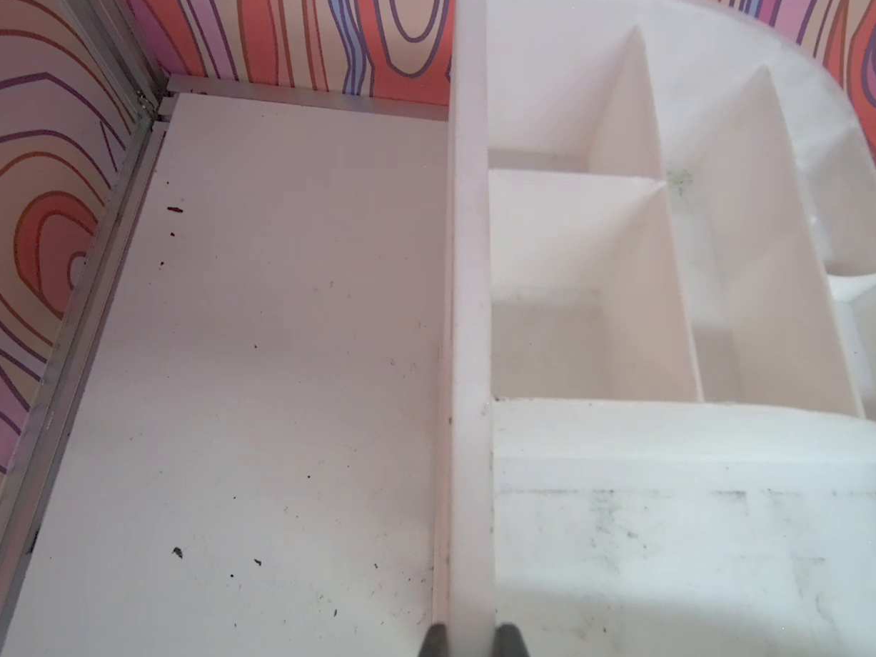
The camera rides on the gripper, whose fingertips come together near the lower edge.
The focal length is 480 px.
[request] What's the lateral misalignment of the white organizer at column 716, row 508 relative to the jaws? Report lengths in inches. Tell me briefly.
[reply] 3.2 inches right or so.
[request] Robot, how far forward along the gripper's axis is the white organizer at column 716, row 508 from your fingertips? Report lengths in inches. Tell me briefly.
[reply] It's 2.4 inches.
